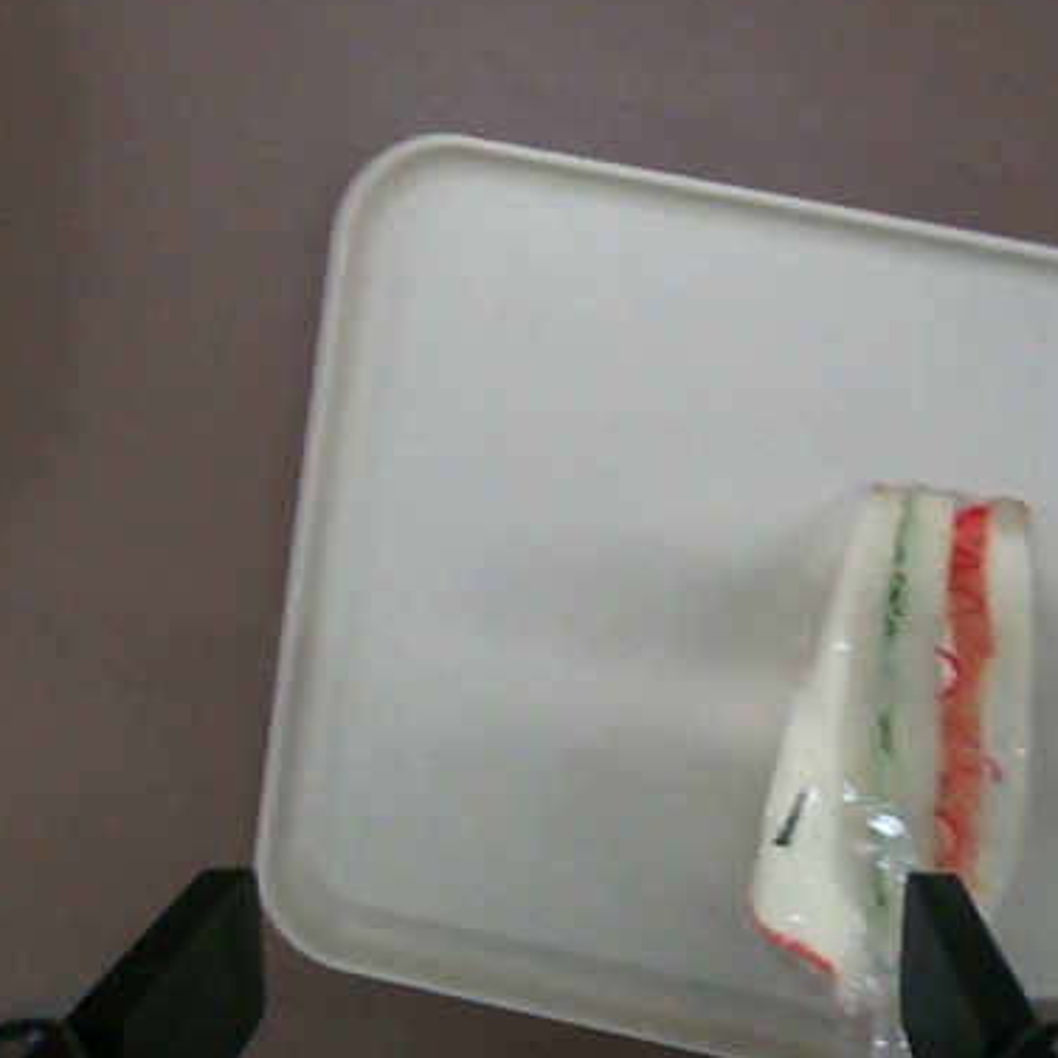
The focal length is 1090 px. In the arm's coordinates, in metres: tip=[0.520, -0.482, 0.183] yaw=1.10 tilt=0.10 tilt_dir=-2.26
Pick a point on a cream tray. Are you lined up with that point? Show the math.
Cream tray: at (555, 555)
Where the gripper would land: (683, 625)
Offset right in the picture ~ -0.040 m
Offset up in the picture ~ 0.023 m
Picture right, in the arm's axes = (cos(yaw), sin(yaw)) = (cos(1.10), sin(1.10)) = (0.454, 0.891)
Picture up, in the arm's axes = (-sin(yaw), cos(yaw)) = (-0.891, 0.454)
Move = offset right * picture right + offset up * picture up = -0.040 * (0.454, 0.891) + 0.023 * (-0.891, 0.454) = (-0.039, -0.025) m
Goal = tip + move = (0.520, -0.482) + (-0.039, -0.025) = (0.481, -0.507) m
Length of the move = sqrt((-0.039)**2 + (-0.025)**2) = 0.046 m
Lined up (within 0.02 m)? 0.046 >= 0.02, so no
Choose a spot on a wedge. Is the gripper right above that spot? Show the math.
Wedge: at (915, 730)
Where the gripper would land: (683, 625)
Offset right in the picture ~ 0.065 m
Offset up in the picture ~ -0.017 m
Picture right, in the arm's axes = (cos(yaw), sin(yaw)) = (cos(1.10), sin(1.10)) = (0.454, 0.891)
Picture up, in the arm's axes = (-sin(yaw), cos(yaw)) = (-0.891, 0.454)
Move = offset right * picture right + offset up * picture up = 0.065 * (0.454, 0.891) + (-0.017) * (-0.891, 0.454) = (0.045, 0.050) m
Goal = tip + move = (0.520, -0.482) + (0.045, 0.050) = (0.565, -0.432) m
Length of the move = sqrt(0.045**2 + 0.050**2) = 0.067 m
Lined up (within 0.02 m)? 0.067 >= 0.02, so no
